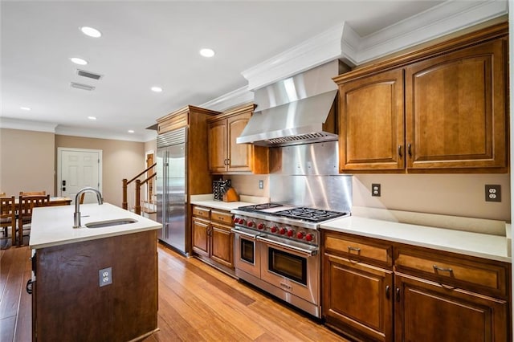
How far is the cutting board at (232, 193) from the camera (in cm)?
384.3
